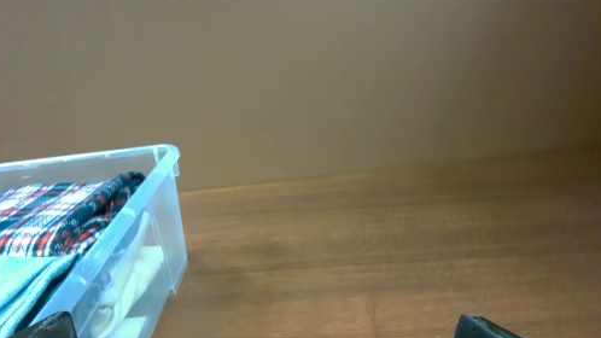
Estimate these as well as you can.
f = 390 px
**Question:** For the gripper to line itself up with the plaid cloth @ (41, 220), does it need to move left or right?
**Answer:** left

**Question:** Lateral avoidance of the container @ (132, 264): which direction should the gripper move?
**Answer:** right

